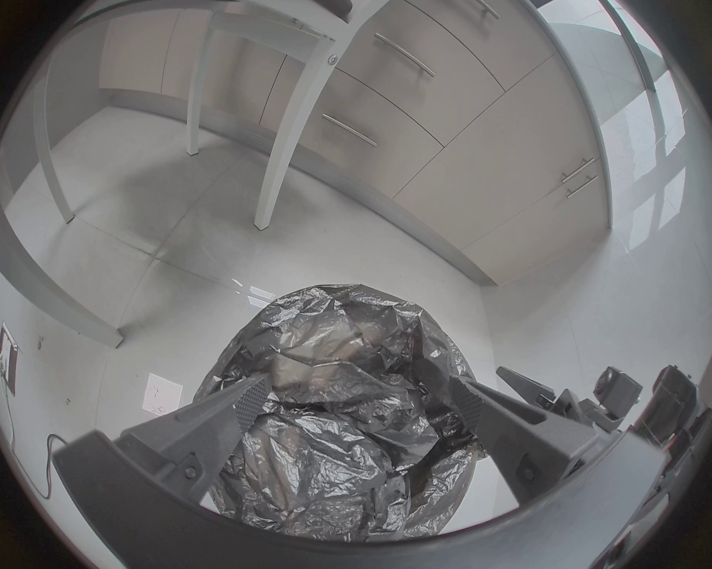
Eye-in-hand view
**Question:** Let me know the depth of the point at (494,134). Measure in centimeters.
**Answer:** ~34.9 cm

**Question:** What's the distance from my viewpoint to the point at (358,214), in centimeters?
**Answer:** ~64.3 cm

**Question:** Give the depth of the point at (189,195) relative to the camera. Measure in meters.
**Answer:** ~0.335 m

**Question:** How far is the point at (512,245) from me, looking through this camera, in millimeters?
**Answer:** ~659 mm

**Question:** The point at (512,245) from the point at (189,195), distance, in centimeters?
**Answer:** ~109.9 cm

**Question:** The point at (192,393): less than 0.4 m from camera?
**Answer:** Yes

